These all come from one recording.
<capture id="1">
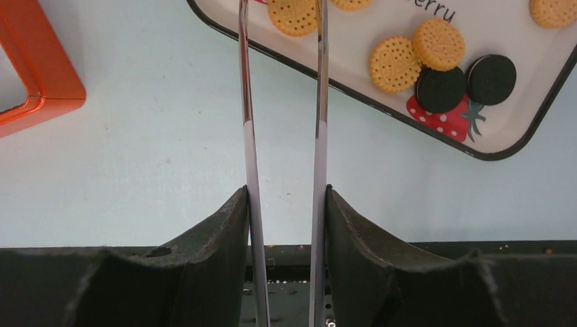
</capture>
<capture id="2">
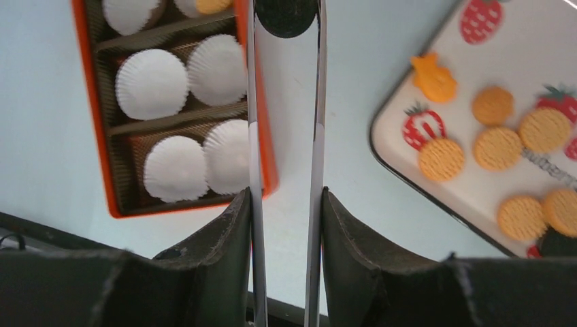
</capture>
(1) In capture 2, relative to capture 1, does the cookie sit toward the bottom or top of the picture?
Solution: bottom
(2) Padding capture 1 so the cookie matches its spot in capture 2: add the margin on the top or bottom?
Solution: top
